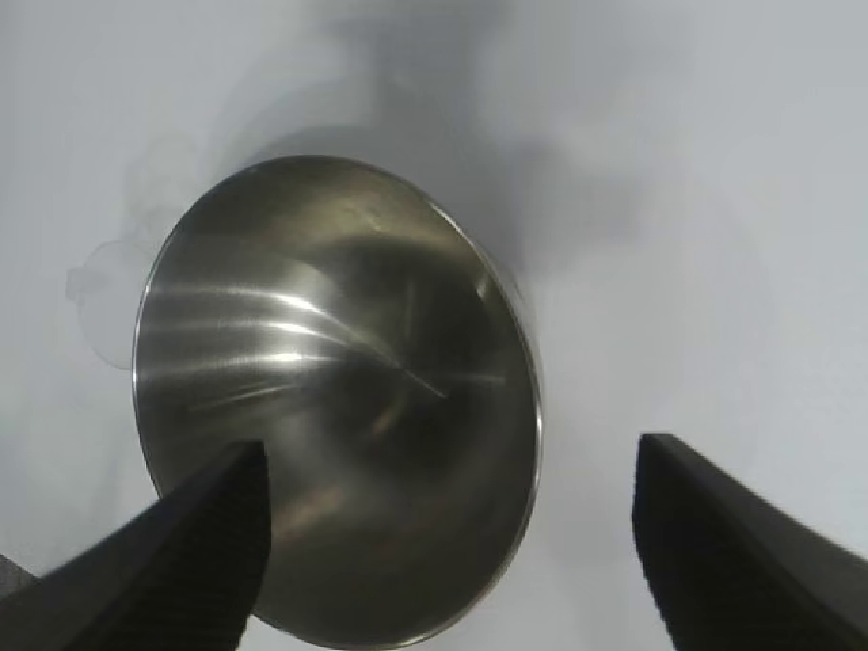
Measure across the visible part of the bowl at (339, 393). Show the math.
Real span: about 20.1 cm
Edges: (188, 210), (492, 587)
Span in the image = sqrt((492 - 188)^2 + (587 - 210)^2) = 484 px
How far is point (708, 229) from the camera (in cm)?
31.5
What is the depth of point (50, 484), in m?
0.48
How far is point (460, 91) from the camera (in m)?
0.36
